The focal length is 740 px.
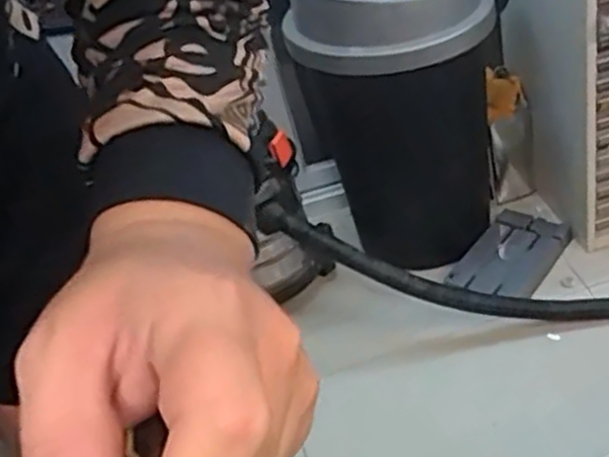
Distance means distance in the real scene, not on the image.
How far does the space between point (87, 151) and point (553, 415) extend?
113.9cm

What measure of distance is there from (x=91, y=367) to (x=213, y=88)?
151 mm

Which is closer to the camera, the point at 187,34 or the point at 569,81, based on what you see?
the point at 187,34

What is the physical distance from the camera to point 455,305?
1.31 metres

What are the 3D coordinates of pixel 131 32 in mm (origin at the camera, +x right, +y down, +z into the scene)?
(-71, -85, 350)

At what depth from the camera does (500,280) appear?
149.6 cm

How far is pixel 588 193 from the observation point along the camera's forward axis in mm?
1410

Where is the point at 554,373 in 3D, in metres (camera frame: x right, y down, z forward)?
(0.453, 0.265, 1.286)

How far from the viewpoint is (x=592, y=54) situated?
4.012 ft

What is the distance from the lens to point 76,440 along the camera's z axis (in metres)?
0.21

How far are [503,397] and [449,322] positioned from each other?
0.17 metres

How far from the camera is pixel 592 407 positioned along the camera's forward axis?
4.059ft

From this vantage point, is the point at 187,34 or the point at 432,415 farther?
the point at 432,415

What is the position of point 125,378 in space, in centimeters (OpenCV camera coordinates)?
(-5.0, 4.4, 23.1)

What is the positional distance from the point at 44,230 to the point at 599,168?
3.595 ft

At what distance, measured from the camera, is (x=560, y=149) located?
1.45 m

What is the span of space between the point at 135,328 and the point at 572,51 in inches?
47.97

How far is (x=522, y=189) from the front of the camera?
1.69m

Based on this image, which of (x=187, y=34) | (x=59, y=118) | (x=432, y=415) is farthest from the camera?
(x=432, y=415)

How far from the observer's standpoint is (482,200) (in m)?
1.54

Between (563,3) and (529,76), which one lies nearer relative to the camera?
(563,3)

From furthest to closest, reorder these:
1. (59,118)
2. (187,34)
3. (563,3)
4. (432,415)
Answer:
(432,415), (563,3), (59,118), (187,34)
